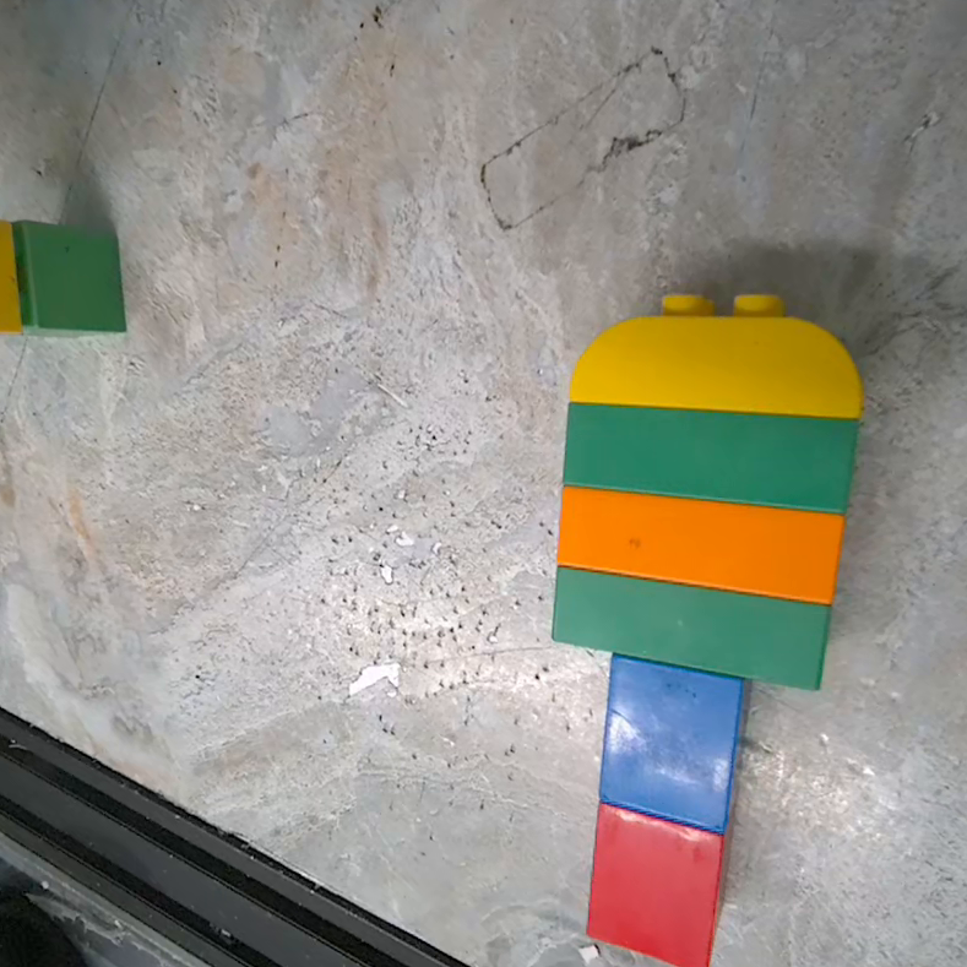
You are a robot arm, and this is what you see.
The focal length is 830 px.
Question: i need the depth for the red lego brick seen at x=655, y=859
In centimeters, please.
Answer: Depth: 21.4 centimeters.

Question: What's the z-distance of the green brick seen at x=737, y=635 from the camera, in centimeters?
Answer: The camera is 19.5 centimeters from the green brick seen at x=737, y=635.

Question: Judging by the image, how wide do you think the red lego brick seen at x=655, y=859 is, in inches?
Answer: Just about 1.2 inches.

